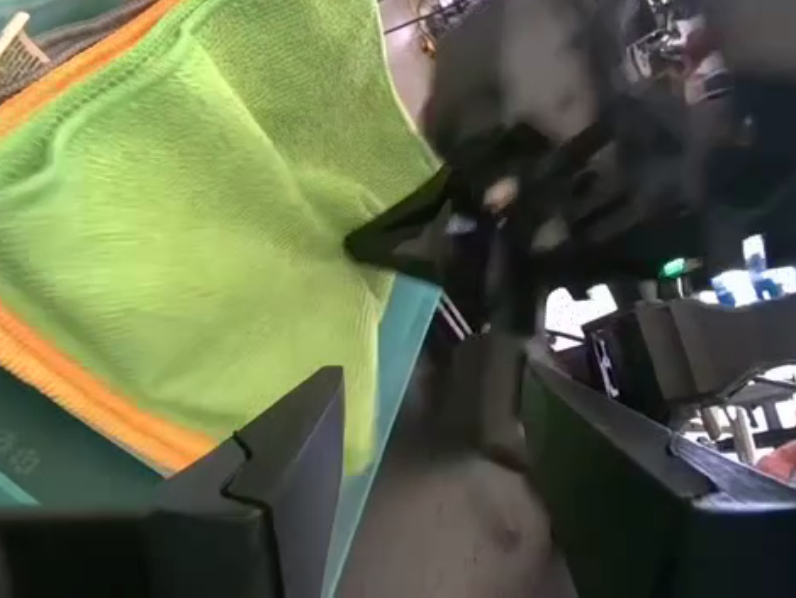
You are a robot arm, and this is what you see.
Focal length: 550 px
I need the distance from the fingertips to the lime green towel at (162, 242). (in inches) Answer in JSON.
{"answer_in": 4.3}
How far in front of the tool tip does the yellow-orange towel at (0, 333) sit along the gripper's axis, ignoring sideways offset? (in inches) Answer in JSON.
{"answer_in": 1.1}
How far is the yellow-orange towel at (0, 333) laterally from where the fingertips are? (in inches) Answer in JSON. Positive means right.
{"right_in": -4.2}
